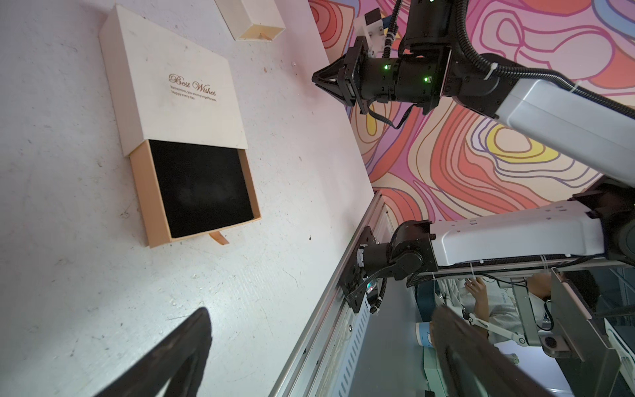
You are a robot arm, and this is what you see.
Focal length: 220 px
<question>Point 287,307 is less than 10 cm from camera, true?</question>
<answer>nope</answer>
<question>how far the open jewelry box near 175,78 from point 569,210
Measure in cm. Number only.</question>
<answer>50.1</answer>
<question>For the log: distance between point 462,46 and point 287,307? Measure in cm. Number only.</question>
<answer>38.2</answer>
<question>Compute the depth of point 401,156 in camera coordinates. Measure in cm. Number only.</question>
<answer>65.2</answer>
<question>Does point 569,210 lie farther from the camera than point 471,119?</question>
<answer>nope</answer>
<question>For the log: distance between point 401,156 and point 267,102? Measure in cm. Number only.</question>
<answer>45.7</answer>
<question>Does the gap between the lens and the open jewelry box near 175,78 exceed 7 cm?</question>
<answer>yep</answer>
